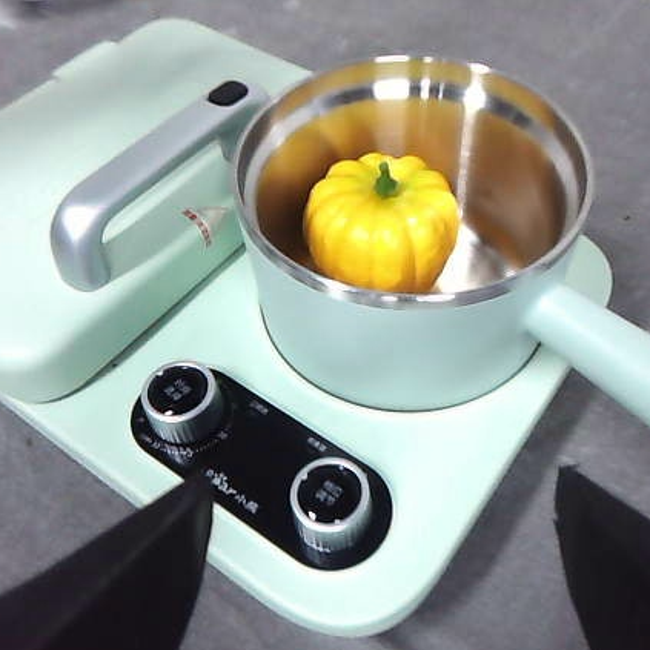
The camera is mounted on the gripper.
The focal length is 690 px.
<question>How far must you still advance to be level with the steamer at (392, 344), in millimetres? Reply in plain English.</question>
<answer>In the pointing direction, the distance still to close between the jaws and the steamer at (392, 344) is 158mm.</answer>
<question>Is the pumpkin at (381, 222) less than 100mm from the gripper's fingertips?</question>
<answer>no</answer>
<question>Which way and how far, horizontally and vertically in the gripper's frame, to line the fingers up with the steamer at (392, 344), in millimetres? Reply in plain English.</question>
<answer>To center the steamer at (392, 344) on the tool axis, the gripper moves 4mm to the right and 38mm down.</answer>
